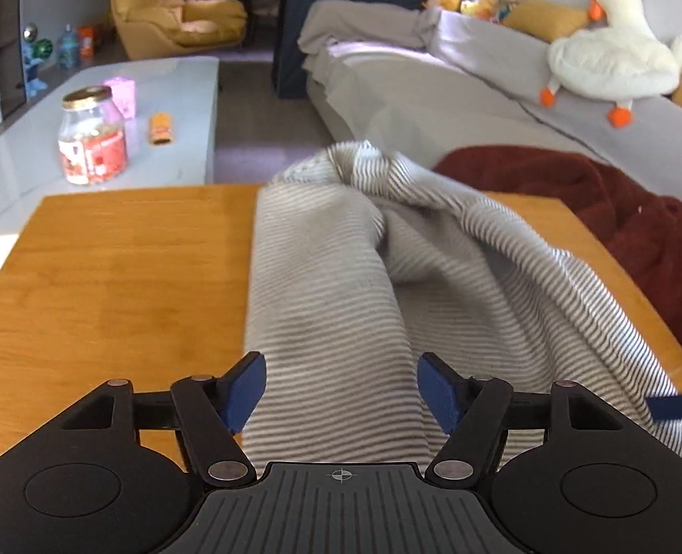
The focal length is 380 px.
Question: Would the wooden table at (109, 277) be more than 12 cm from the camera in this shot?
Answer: yes

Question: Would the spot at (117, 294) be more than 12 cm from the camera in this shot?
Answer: yes

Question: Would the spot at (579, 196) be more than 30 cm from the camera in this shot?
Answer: yes

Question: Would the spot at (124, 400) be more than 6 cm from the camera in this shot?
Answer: yes

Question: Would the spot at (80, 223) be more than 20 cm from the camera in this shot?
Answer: yes

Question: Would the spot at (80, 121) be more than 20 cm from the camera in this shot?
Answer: yes

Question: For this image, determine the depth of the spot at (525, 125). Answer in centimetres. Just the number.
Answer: 94.0

